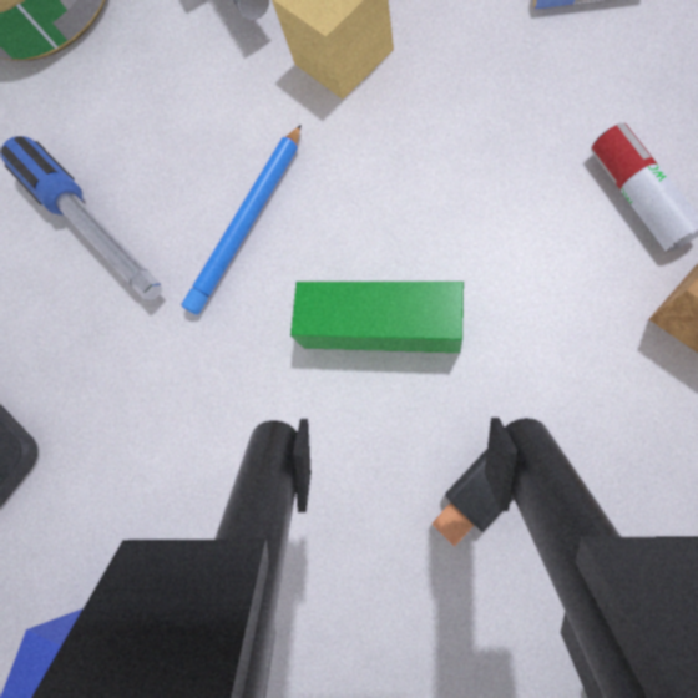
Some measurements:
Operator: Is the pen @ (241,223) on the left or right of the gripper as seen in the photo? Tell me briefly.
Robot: Looks like left.
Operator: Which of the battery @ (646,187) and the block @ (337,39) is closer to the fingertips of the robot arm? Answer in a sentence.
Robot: The closer one is the battery.
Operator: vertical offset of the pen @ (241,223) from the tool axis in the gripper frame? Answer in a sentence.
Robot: Offset is 0.033 m up.
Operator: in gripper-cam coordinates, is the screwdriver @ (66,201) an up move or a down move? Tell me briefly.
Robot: Up, in the image.
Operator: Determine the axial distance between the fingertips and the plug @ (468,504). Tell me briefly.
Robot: 0.034 m along the approach axis.
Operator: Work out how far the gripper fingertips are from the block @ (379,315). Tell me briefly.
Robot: Close to 0.069 m.
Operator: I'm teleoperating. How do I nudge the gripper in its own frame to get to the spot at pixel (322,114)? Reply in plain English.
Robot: 0.025 m to the left, 0.077 m up and 0.153 m forward to reach the spot at pixel (322,114).
